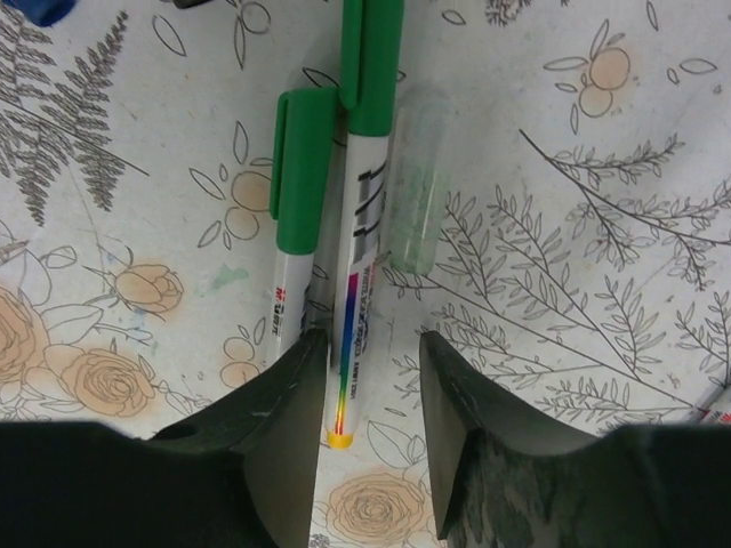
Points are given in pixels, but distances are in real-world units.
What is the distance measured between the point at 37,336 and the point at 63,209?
0.145ft

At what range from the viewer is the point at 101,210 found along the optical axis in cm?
13.4

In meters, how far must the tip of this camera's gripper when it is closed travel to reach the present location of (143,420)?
0.08

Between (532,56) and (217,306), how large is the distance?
0.11m

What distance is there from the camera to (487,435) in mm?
70

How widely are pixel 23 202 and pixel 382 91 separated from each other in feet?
0.33

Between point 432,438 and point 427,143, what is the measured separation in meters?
0.07

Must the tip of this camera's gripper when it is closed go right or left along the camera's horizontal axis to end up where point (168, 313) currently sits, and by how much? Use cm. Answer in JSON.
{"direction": "left", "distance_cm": 6.1}

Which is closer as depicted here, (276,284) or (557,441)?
(557,441)

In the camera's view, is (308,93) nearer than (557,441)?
No

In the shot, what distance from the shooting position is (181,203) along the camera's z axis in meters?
0.13

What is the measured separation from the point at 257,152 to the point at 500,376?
10.1 centimetres

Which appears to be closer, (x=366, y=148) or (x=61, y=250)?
(x=366, y=148)

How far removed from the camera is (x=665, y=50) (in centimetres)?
11.8

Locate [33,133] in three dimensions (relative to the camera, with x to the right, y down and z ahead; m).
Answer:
(-0.083, -0.035, 0.125)

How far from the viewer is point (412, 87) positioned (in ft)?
0.40

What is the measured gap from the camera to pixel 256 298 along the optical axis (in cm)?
14.6

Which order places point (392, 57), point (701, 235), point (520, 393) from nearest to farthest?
point (392, 57) < point (701, 235) < point (520, 393)

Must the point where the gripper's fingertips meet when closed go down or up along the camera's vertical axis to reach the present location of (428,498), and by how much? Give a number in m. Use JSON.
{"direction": "down", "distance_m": 0.064}

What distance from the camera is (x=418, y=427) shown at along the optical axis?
0.17m

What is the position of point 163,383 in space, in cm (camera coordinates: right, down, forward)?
(-6.4, 3.5, 15.8)

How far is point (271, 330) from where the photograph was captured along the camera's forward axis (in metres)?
0.15

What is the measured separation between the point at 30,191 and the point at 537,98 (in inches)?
5.25

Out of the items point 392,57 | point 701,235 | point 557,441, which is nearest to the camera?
point 557,441

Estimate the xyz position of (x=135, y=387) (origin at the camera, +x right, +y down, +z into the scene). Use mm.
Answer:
(-74, 37, 159)

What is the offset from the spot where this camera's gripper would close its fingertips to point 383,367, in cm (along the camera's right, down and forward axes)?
(0.3, 1.0, 0.8)

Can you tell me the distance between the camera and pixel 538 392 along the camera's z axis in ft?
0.53
